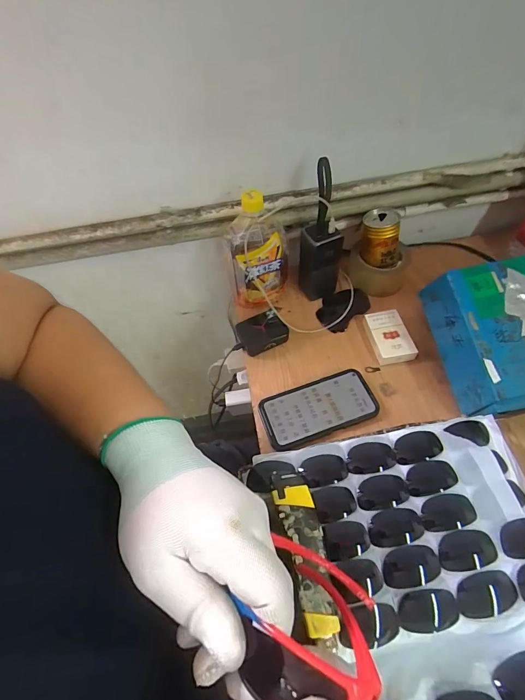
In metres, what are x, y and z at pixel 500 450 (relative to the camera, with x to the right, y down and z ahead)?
(0.271, 0.114, 0.400)

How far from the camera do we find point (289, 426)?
49.9cm

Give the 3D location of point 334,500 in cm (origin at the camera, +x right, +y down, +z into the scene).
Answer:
(7.9, 16.6, 38.9)

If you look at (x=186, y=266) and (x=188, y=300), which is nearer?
(x=186, y=266)

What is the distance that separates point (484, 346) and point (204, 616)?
0.426 m

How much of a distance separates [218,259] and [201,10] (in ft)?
1.094

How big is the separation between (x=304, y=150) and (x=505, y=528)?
528 millimetres

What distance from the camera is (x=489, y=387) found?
0.436m

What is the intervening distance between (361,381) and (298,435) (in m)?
0.132

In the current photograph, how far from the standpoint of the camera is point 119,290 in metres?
0.697

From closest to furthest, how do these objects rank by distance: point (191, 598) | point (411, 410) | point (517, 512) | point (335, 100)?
point (191, 598) < point (517, 512) < point (335, 100) < point (411, 410)

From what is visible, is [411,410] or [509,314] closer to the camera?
[509,314]

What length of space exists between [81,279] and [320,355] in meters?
0.457

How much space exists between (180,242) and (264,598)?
53.0cm

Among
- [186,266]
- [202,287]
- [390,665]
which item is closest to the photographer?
[390,665]

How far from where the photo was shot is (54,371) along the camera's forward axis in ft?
0.868

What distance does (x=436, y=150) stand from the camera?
60.4cm

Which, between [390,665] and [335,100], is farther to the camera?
[335,100]

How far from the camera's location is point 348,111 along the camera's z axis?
461 millimetres

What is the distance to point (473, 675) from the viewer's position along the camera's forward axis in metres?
0.298

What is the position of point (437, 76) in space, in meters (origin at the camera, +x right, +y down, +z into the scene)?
(0.225, -0.352, 0.453)

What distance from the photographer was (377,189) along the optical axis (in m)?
0.582

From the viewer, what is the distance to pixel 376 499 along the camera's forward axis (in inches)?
15.76
